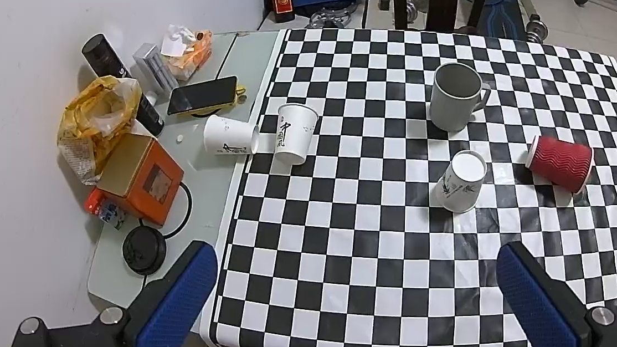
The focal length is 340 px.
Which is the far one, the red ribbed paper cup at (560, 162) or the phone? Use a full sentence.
Of the red ribbed paper cup at (560, 162) and the phone, the one farther from the camera is the phone.
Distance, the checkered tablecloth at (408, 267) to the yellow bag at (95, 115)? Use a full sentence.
From the checkered tablecloth to the yellow bag it is 50.0 cm.
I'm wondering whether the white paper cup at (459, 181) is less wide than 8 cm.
Yes
